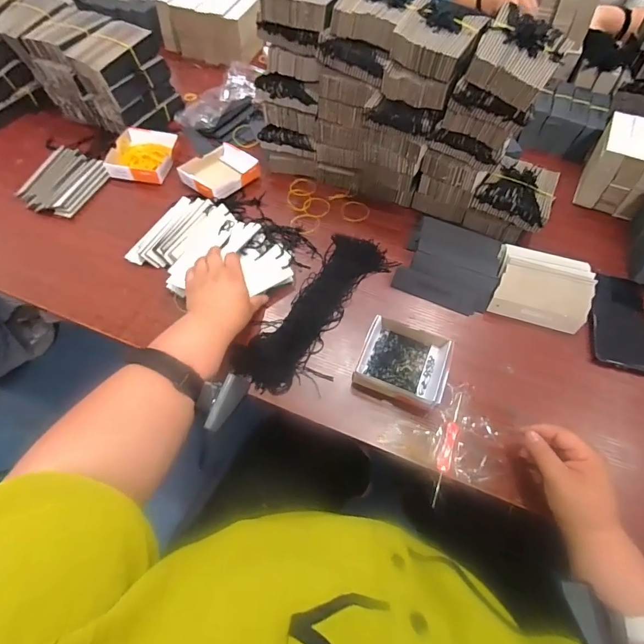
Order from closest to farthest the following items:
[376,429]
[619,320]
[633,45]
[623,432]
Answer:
[376,429] < [623,432] < [619,320] < [633,45]

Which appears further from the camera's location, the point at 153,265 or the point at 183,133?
the point at 183,133

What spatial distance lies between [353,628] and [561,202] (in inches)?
31.04

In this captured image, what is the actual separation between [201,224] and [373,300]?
304 mm

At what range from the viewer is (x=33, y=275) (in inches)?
24.85

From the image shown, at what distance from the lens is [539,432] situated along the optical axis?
17.49 inches

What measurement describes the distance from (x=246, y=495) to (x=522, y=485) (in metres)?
0.394

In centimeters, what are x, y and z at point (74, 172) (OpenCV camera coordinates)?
(-43.9, -26.6, 71.4)

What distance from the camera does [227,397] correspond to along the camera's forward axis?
44.5 centimetres

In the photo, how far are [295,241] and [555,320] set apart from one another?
0.417 metres

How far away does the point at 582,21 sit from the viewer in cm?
76.1

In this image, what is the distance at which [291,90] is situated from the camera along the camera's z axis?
651mm

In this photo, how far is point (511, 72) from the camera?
489 mm

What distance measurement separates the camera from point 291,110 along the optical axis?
0.674 meters

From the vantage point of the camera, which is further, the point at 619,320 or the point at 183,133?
the point at 183,133

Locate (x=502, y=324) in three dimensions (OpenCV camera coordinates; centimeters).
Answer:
(27.6, 0.4, 60.1)

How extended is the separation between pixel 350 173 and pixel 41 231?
1.770ft

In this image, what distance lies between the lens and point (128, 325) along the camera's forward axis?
0.579 meters

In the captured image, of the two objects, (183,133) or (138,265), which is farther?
(183,133)

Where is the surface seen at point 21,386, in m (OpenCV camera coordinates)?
(-1.013, 0.219, 1.347)

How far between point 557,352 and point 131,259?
2.221 ft

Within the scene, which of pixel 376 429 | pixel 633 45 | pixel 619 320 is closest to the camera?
pixel 376 429

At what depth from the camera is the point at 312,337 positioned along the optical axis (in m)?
0.563
